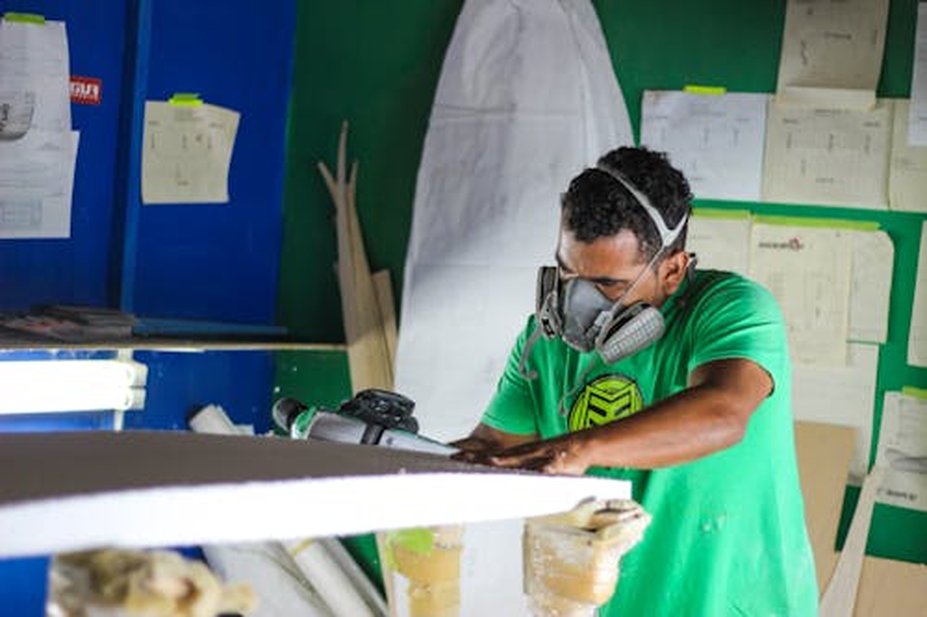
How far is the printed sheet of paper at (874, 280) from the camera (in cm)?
350.6
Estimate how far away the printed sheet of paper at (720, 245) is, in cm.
366.2
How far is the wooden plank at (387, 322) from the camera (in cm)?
410.5
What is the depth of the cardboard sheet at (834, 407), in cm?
353.1
